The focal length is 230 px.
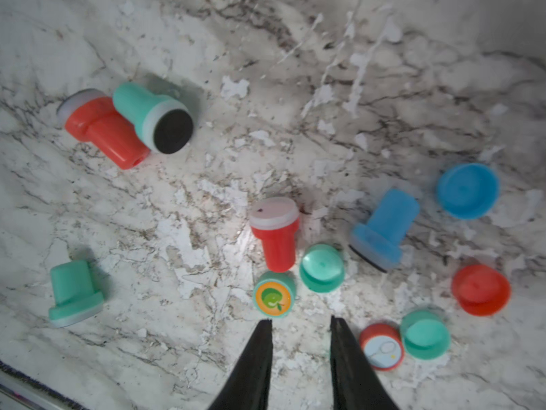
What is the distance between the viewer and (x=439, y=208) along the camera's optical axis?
11.6 centimetres

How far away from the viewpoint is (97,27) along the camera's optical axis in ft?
0.438

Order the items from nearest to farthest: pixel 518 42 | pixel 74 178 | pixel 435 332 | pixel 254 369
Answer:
pixel 254 369 < pixel 518 42 < pixel 435 332 < pixel 74 178

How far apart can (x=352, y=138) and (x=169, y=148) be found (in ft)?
0.314

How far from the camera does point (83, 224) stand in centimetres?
16.7

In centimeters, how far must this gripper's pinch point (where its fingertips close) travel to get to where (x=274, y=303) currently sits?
4.8

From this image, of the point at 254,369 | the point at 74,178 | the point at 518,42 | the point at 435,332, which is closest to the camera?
the point at 254,369

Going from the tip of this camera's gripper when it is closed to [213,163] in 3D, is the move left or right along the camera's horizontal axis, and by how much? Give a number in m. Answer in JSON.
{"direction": "left", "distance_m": 0.044}

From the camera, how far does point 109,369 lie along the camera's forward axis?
19.6 cm

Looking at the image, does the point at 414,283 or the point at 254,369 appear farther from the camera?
the point at 414,283

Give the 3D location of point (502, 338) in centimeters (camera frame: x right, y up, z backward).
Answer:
(13.8, -7.5, -12.4)

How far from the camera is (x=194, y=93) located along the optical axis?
0.427 feet

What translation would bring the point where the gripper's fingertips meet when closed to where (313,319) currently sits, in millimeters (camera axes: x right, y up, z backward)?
(17, -19, -53)

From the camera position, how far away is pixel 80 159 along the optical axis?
156 millimetres

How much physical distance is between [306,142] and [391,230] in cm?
6.0

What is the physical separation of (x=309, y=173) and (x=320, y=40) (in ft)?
0.201

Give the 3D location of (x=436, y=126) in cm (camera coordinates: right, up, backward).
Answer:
(8.3, 3.7, -10.8)

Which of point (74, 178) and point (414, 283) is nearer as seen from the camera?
point (414, 283)

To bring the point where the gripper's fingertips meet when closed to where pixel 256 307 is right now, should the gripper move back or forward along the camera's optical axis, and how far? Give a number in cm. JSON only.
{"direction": "forward", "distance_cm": 5.0}

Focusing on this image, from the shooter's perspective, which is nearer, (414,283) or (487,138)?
(487,138)

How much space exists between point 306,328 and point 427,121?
0.134 metres

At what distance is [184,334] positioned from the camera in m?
0.172

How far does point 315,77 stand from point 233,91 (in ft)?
0.145

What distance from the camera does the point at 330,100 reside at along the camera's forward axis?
0.380 feet

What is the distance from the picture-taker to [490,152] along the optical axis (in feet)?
0.343

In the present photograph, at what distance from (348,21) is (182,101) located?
0.094 meters

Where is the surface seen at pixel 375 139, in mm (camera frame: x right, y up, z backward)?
(54, 32, -115)
